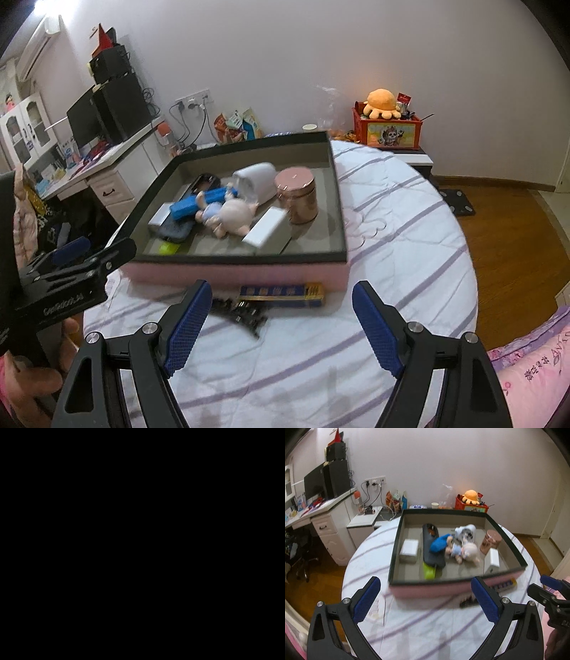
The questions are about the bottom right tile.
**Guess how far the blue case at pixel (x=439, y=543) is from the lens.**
It's roughly 8.6 inches from the lens.

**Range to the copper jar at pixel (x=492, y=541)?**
Around 9.0 inches.

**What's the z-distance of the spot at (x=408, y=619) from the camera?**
It's 5.8 inches away.

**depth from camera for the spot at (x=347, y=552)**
Maybe 35.4 inches.

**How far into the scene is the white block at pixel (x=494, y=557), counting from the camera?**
I'd estimate 7.8 inches.

